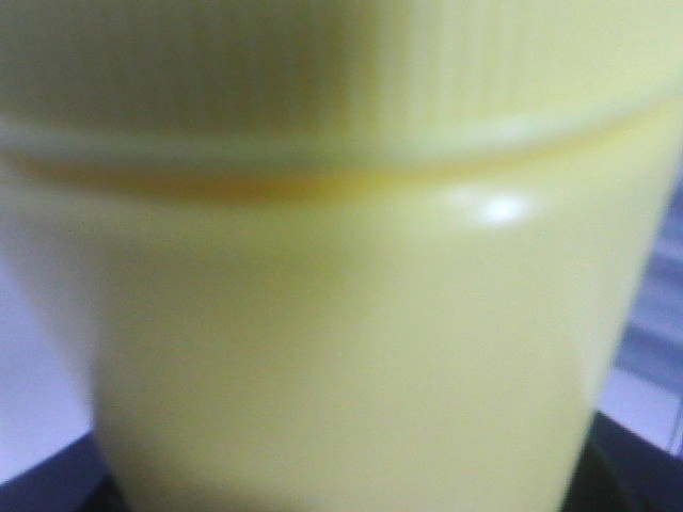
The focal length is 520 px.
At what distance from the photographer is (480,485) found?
66 mm

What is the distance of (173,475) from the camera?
2.73 inches

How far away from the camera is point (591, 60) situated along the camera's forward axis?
227 millimetres

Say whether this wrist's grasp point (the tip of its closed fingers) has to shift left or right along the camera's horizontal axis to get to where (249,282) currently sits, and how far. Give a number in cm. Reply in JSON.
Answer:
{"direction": "left", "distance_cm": 2.3}

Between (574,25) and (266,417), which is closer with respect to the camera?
(266,417)

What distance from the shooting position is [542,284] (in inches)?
8.00

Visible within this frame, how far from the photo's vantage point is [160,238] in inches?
5.57

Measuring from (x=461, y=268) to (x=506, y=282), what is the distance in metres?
0.04

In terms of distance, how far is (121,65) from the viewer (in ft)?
0.52

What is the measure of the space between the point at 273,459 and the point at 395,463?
21mm

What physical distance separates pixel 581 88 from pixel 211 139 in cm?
17.5

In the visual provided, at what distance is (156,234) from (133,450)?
6.3cm

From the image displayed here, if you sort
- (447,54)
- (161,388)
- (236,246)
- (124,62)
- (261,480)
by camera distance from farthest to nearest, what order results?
(447,54)
(124,62)
(236,246)
(161,388)
(261,480)

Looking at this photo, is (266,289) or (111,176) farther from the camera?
(111,176)

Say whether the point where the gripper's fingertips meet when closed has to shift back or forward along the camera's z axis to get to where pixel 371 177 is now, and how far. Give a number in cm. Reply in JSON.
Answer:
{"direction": "forward", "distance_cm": 6.0}

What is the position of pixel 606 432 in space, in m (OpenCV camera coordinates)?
(0.033, 0.023, 0.065)

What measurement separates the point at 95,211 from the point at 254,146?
55 mm

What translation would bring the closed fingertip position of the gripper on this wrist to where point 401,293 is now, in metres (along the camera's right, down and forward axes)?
(0.012, -0.020, 0.005)

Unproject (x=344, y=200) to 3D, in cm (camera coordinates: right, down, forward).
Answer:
(0.2, -1.3, 15.4)

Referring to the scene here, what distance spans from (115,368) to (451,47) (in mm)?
147

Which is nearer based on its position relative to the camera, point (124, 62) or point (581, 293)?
point (124, 62)

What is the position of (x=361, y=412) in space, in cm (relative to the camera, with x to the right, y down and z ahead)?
(0.4, 3.0, 9.4)

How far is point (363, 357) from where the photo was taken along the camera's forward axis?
0.10m

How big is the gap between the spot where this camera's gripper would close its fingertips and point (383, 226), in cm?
4.4

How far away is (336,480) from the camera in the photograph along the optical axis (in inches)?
3.20

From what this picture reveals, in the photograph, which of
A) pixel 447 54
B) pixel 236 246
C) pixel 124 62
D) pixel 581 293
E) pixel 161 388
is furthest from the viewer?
pixel 581 293

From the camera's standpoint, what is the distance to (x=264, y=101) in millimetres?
169
